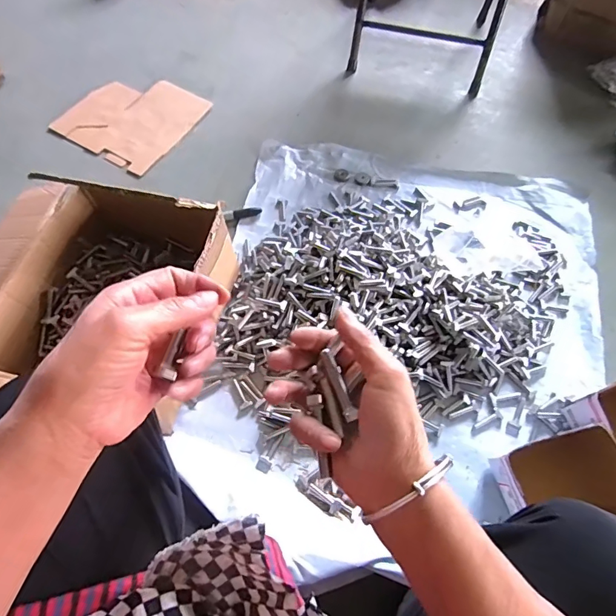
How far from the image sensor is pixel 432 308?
747 mm

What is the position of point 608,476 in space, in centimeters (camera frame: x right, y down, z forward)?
(42.9, 24.2, 60.5)

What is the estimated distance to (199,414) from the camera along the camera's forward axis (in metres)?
0.720

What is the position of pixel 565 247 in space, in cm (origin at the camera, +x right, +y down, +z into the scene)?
(51.7, -11.8, 88.3)

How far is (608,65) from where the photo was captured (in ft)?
3.690

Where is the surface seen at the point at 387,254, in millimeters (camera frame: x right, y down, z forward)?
(142, -91, 786)

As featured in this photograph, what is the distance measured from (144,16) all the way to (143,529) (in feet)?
4.481

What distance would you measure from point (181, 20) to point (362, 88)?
1.792 ft

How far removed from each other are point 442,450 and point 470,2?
4.244 feet

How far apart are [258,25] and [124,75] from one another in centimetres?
40.0

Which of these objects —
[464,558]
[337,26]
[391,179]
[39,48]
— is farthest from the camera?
[337,26]

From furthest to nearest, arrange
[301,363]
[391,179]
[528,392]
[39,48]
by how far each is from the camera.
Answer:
1. [39,48]
2. [391,179]
3. [528,392]
4. [301,363]

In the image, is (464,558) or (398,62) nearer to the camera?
(464,558)

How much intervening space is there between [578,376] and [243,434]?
0.587 metres

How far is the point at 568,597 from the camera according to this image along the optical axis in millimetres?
274

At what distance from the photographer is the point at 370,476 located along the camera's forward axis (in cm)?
25.0

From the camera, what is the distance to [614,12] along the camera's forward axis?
3.522 feet

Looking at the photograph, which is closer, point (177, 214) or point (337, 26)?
point (177, 214)

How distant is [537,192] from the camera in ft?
3.091

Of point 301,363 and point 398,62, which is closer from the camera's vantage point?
point 301,363

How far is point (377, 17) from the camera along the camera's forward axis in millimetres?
1252

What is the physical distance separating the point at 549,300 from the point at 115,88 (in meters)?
1.069

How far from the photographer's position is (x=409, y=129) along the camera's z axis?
1.055 m
